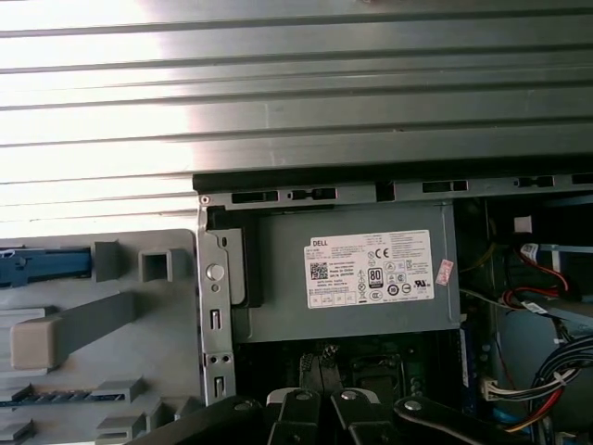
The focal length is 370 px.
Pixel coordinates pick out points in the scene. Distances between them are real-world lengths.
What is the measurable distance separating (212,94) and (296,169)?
218 mm

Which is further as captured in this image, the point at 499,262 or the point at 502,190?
the point at 499,262

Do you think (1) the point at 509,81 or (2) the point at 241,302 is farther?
(1) the point at 509,81

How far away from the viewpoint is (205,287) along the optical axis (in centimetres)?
20.6

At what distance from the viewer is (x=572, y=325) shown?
1.058ft

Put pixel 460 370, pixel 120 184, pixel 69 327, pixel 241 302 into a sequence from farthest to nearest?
pixel 120 184
pixel 460 370
pixel 69 327
pixel 241 302

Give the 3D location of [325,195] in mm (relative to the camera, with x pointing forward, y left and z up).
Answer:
(212, -17, 18)

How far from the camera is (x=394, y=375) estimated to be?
0.354 m

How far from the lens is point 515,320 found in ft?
1.213

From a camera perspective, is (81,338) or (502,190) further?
(81,338)

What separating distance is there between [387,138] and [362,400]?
1.048 ft

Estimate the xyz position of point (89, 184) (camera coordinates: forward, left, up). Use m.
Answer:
(0.376, 0.214, 0.043)

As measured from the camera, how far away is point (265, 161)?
380 mm

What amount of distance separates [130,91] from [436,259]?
34.2 centimetres

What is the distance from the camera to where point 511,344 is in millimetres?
368

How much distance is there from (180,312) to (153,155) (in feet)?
0.538

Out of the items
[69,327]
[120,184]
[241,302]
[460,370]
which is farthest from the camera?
[120,184]

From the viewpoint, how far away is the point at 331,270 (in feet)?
0.725

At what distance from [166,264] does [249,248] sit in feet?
0.593

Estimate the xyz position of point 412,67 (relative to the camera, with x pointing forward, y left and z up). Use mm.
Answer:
(385, -123, 168)

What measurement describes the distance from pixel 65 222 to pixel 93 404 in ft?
0.611

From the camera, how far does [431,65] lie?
0.386m

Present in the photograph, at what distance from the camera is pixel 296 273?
0.723ft
